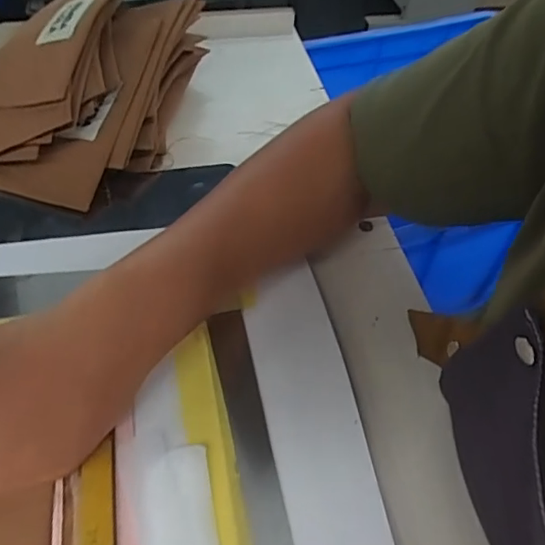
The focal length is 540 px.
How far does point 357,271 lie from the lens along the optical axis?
0.408 m

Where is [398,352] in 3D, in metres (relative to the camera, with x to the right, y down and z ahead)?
(0.087, 0.055, 0.375)

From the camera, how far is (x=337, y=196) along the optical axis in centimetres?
35.2

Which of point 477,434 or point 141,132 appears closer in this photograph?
point 477,434

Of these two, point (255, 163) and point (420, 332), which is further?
point (255, 163)

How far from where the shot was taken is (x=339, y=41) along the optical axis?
2.311 ft

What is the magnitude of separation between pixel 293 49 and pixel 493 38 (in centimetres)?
40.8

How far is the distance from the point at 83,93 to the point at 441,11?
7.056ft

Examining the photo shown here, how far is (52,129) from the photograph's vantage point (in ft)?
1.316

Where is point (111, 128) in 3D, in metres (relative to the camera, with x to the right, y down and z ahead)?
(-0.128, -0.115, 0.425)

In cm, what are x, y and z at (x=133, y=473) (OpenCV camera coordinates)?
(-7.3, 10.6, 29.3)

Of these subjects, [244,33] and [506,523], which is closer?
[506,523]

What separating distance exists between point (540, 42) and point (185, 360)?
252 mm

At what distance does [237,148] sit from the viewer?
19.82 inches

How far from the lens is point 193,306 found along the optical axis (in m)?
0.295

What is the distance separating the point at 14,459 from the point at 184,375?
10.1 centimetres

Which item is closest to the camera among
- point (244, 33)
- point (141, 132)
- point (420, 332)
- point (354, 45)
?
point (420, 332)

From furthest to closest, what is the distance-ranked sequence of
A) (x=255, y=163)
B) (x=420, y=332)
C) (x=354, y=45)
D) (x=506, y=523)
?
(x=354, y=45) > (x=255, y=163) > (x=420, y=332) > (x=506, y=523)

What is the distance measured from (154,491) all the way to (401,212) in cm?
22.6

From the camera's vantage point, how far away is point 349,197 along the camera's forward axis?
0.359 m

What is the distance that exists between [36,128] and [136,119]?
76 millimetres

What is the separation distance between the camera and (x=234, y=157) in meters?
0.504

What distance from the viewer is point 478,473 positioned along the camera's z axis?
267mm
